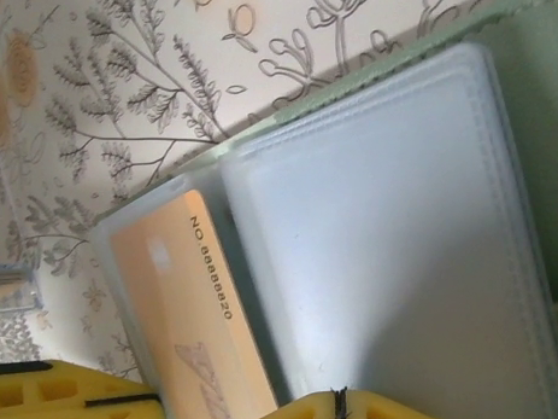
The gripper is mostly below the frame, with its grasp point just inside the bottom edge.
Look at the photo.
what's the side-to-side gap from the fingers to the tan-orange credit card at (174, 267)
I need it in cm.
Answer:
4.2 cm to the left
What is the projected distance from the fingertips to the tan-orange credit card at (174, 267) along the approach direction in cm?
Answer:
3.6 cm
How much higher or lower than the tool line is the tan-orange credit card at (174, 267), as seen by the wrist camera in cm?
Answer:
1.4 cm up
